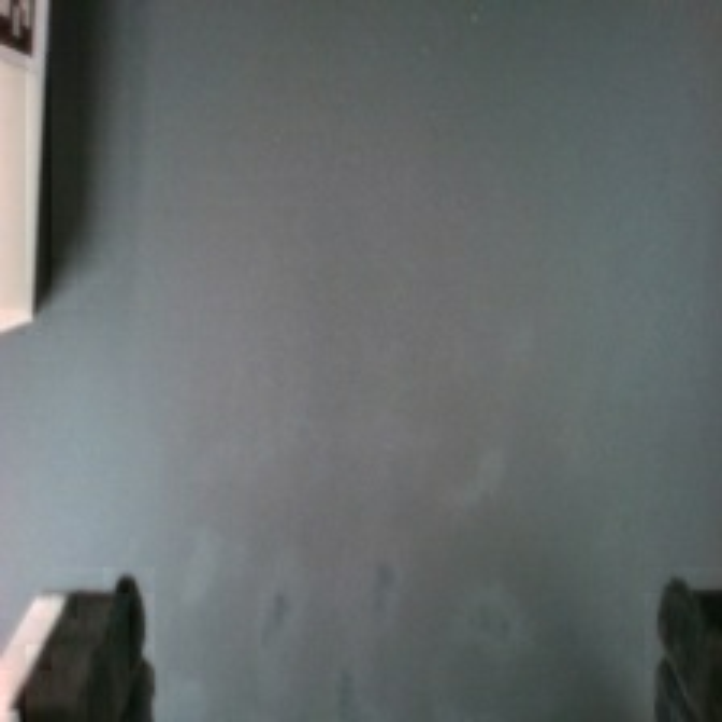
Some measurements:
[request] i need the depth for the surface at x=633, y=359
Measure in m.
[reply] 0.184
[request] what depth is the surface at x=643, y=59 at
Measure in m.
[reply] 0.175
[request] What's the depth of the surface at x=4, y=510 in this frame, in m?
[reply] 0.184
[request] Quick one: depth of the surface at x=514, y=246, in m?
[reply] 0.180
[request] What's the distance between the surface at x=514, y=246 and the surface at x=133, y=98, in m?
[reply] 0.134
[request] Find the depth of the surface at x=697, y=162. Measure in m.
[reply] 0.178
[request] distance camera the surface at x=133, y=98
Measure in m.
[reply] 0.173
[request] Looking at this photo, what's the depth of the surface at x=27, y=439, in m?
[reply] 0.183
